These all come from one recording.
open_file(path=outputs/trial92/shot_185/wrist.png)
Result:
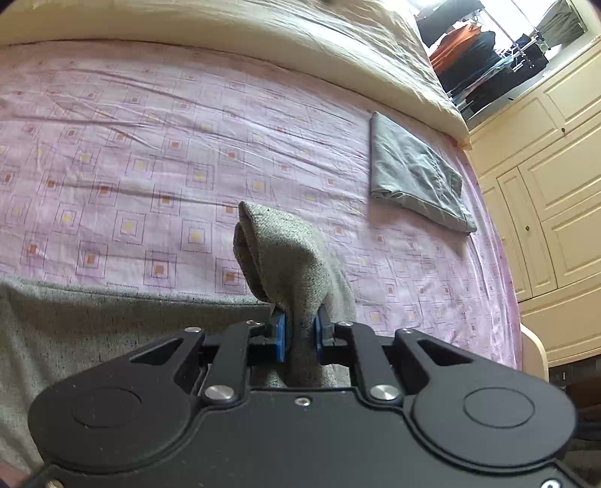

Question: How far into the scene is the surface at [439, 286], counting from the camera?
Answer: Around 487 mm

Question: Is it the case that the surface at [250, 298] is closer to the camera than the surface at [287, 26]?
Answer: Yes

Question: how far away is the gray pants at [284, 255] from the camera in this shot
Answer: Around 135 mm

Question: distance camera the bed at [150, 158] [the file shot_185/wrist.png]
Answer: Around 314 mm

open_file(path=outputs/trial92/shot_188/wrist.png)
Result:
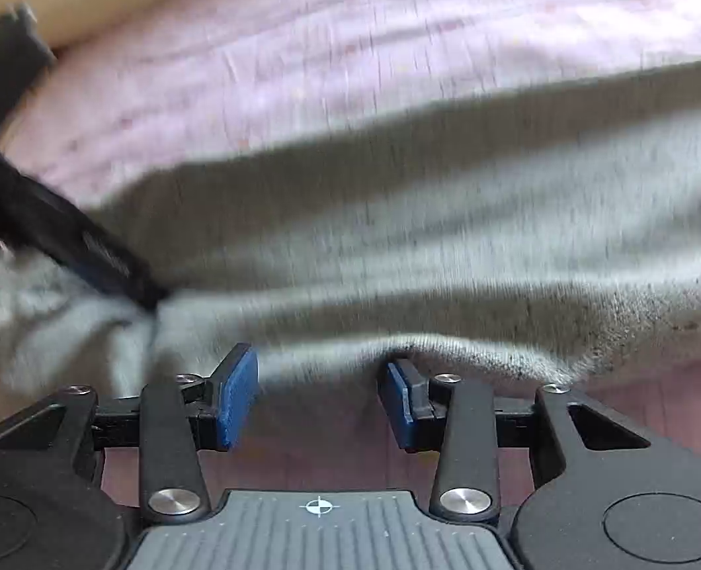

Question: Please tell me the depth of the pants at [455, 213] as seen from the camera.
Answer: Around 236 mm

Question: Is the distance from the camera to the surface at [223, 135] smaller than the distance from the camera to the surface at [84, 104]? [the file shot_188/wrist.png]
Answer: Yes

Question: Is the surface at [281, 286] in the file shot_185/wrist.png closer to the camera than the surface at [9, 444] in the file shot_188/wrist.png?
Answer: No

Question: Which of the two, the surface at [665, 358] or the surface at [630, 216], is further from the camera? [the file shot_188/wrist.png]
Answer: The surface at [630, 216]

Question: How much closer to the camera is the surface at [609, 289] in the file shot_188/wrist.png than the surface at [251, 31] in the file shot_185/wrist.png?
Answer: 268 mm

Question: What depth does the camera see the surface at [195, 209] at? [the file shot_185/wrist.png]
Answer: Around 322 mm

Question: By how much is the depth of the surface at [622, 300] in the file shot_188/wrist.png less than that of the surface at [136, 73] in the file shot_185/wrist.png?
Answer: 180 mm

